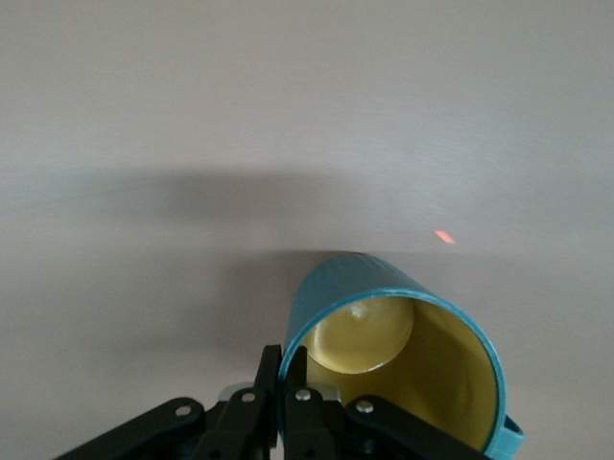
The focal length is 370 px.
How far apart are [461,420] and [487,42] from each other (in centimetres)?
20.2

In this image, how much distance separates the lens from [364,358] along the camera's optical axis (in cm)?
22.4

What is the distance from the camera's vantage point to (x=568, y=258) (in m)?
0.226

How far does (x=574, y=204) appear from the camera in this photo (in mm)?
222

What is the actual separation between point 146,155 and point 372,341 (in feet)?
0.583

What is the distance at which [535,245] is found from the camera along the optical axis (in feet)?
0.739

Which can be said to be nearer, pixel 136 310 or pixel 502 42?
pixel 502 42

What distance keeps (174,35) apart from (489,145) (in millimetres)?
198

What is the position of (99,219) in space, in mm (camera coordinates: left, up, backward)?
(132, 7, -231)

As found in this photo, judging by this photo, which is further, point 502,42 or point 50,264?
point 50,264

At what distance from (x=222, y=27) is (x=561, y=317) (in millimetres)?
272

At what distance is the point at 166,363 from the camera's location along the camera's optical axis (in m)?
0.240

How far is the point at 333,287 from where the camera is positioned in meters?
0.156

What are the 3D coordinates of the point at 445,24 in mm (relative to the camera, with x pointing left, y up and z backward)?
(-79, 120, -213)

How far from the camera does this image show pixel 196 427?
10.7cm

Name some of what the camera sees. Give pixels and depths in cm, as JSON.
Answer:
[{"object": "cup", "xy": [403, 335], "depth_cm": 22.2}]

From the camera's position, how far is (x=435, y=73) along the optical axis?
216mm
